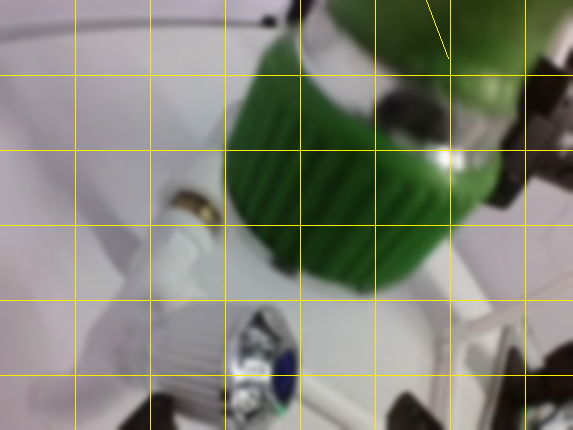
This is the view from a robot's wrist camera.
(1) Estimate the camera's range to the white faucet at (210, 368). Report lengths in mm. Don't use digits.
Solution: eighty-seven millimetres
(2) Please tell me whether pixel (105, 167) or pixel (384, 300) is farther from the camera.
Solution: pixel (384, 300)
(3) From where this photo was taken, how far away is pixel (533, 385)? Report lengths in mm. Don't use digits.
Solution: four hundred sixty-two millimetres
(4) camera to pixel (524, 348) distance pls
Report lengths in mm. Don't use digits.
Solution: six hundred two millimetres
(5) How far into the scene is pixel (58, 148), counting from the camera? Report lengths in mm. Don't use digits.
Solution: two hundred ninety-two millimetres
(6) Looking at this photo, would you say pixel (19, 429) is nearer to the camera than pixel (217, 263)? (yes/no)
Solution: yes
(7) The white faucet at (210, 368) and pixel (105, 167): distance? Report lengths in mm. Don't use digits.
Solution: two hundred seventy-seven millimetres
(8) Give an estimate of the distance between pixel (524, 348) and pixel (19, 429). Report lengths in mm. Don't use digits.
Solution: seven hundred fifty-four millimetres
